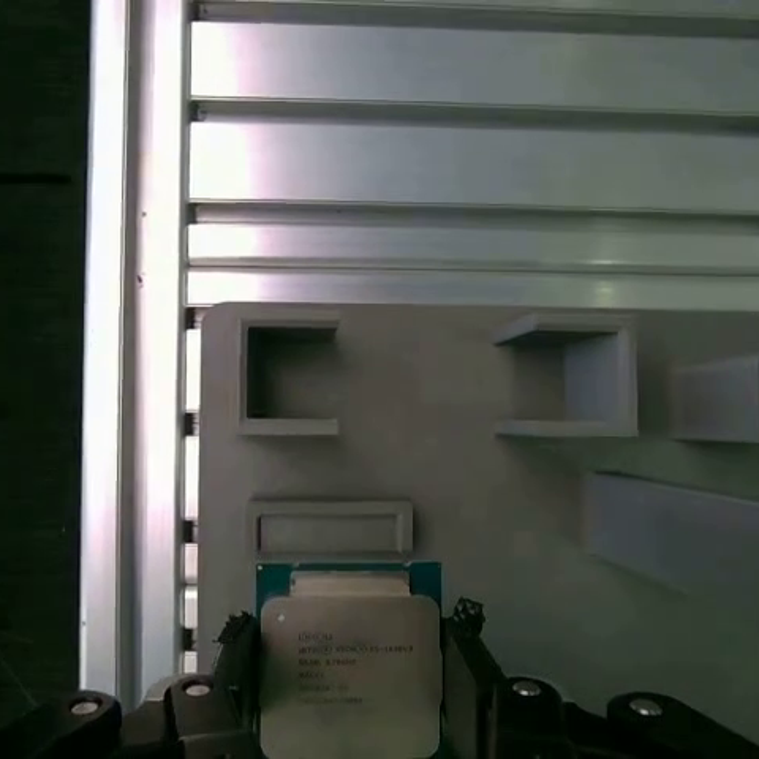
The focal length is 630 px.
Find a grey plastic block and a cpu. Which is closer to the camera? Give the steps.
Grey plastic block: pixel (502, 522), depth ≈ 23.1 cm
Cpu: pixel (353, 655), depth ≈ 14.7 cm
Depths: 14.7 < 23.1
Closer: cpu
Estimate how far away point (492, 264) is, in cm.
24.2
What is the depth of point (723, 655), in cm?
23.3
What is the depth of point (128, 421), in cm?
23.6
